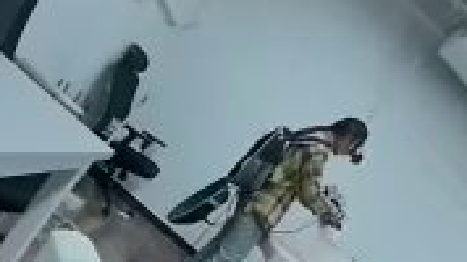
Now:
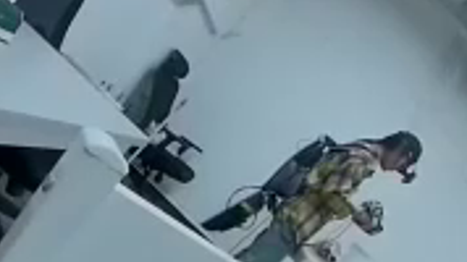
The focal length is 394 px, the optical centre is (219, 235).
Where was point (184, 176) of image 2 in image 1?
[149, 173]
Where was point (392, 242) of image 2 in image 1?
[357, 230]
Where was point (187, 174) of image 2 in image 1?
[151, 170]
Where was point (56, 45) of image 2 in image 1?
[9, 53]
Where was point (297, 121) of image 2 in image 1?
[256, 110]
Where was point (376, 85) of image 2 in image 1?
[337, 71]
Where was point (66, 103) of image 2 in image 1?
[26, 127]
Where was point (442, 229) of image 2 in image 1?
[407, 211]
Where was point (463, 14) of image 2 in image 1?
out of view
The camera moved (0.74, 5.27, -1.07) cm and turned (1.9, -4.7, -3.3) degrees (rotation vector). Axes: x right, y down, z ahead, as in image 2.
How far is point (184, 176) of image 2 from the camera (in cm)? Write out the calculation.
In image 1: (149, 173)
Lens distortion: small
Without the rotation = (149, 173) rotated by (-1.9, 4.7, 3.3) degrees = (185, 184)
Shift in y = 184 − 176 = 8 px, too small to triangulate
Depth ≈ 285.2 cm
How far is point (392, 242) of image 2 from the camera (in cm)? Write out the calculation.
In image 1: (357, 230)
Lens distortion: too large to triangulate
Depth ≈ 309.0 cm
